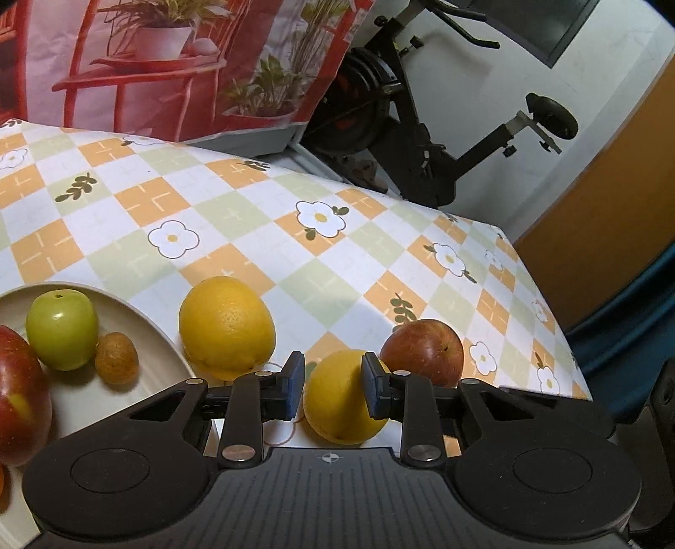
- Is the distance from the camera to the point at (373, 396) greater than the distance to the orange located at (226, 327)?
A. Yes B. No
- B
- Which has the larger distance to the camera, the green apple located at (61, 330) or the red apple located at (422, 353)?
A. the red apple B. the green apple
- A
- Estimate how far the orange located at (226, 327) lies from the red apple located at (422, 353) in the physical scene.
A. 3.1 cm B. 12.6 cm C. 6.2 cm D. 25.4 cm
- B
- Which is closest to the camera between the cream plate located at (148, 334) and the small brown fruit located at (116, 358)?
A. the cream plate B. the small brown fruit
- B
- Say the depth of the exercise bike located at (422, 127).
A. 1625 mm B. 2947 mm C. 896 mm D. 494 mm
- C
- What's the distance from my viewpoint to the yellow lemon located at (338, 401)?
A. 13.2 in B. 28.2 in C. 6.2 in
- C
